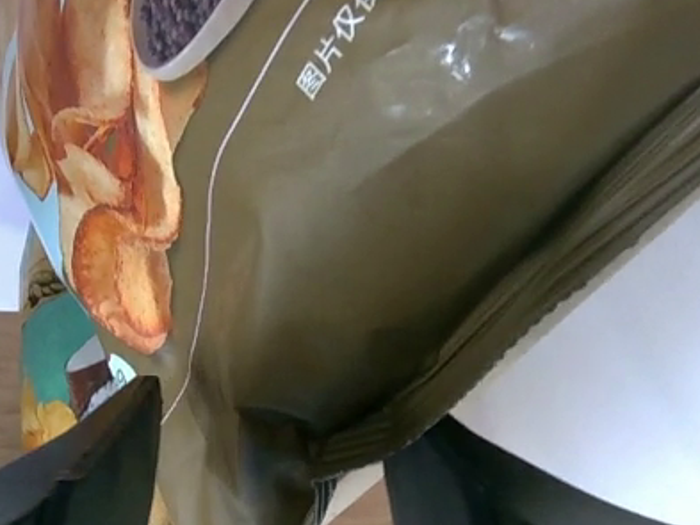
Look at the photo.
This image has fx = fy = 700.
Q: Work out how far the point at x=403, y=132 is from the camera's viewpoint.
1. 0.09 m
2. 0.05 m
3. 0.03 m
4. 0.02 m
A: 1
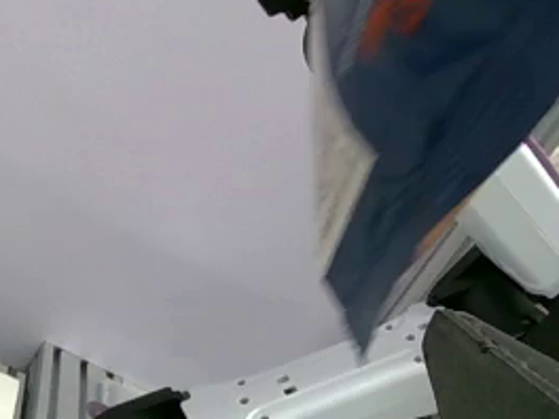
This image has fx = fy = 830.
Q: Work out how far the point at x=178, y=157 is from the camera's viewpoint.
1. 0.77 m
2. 0.36 m
A: 1
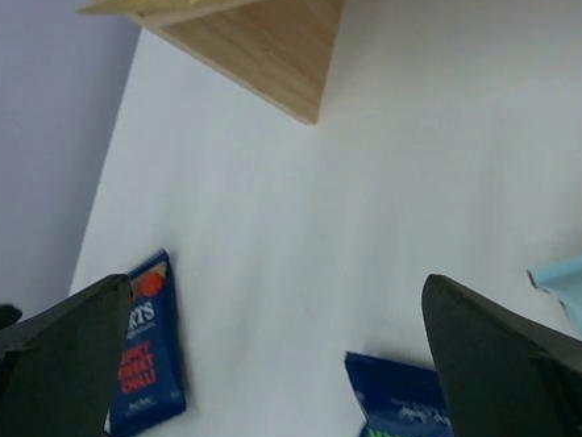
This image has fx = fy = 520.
Q: Work out how far the point at x=283, y=387 is from the camera's viewpoint.
1. 0.25 m
2. 0.48 m
3. 0.13 m
4. 0.93 m
A: 2
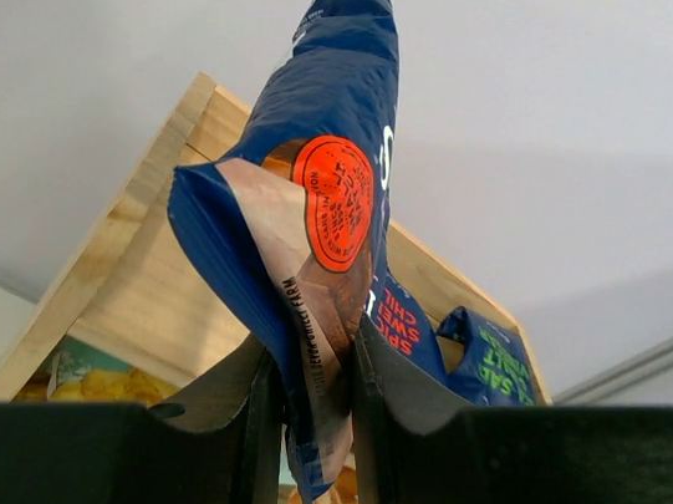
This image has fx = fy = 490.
Q: Work out how far the point at x=449, y=325 is from the camera's viewpoint.
1. 0.85 m
2. 0.42 m
3. 0.59 m
A: 2
